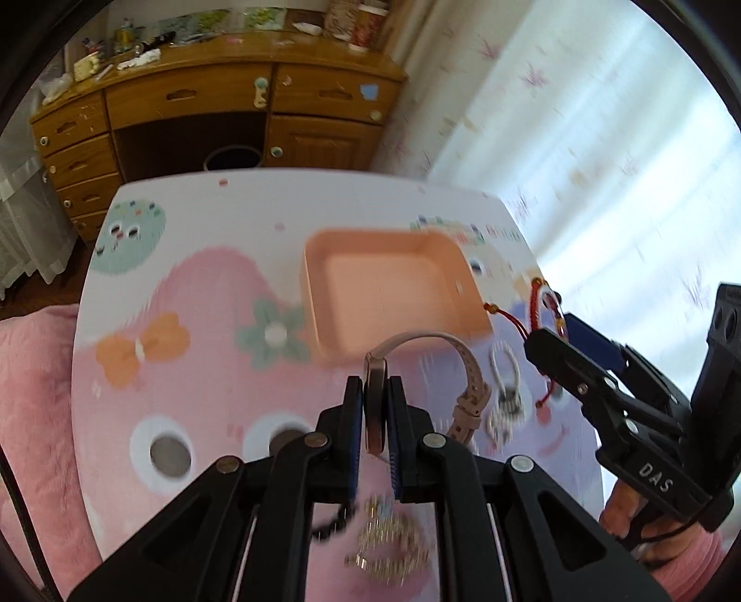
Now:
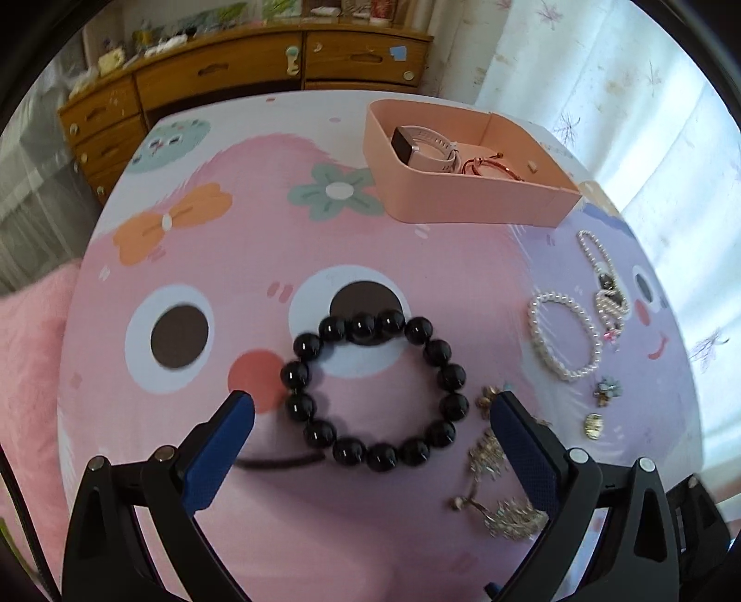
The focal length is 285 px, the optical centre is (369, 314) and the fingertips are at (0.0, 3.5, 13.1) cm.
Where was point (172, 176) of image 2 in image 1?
[135, 289]
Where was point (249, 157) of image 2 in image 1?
[200, 281]
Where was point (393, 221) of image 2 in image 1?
[317, 368]
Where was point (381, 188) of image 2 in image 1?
[310, 334]
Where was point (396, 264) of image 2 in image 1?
[315, 411]
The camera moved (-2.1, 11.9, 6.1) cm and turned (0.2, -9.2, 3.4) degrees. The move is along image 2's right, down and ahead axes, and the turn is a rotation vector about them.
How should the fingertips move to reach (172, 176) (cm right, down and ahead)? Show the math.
Same point in image 1: (135, 289)
Lens distortion: too large to triangulate
Depth by eye ≈ 19.6 cm
Right of the camera ≈ -18.4 cm
Down from the camera ≈ -12.9 cm
Offset = (right, down, depth) − fingertips = (-18.4, -12.9, 19.6) − (0.0, 3.5, 13.1) = (-18.4, -16.4, 6.5) cm
If I closed now, would that point be between the fingertips? no
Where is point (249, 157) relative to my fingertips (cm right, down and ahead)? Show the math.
Same point in image 1: (200, 281)
Lens distortion: too large to triangulate
Depth by eye ≈ 21.4 cm
Right of the camera ≈ -10.9 cm
Down from the camera ≈ -14.2 cm
Offset = (right, down, depth) − fingertips = (-10.9, -14.2, 21.4) − (0.0, 3.5, 13.1) = (-10.9, -17.7, 8.3) cm
If I closed now, would that point be between the fingertips? no
